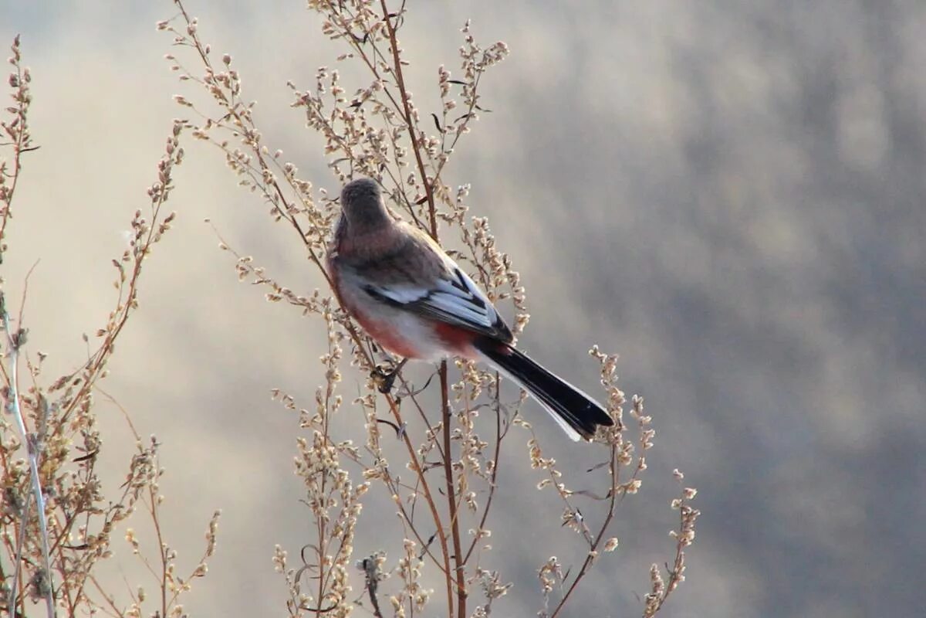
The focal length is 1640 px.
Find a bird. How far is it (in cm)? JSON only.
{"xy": [434, 306], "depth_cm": 63.8}
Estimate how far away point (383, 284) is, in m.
0.645
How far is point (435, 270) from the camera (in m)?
0.653
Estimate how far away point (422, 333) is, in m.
0.633
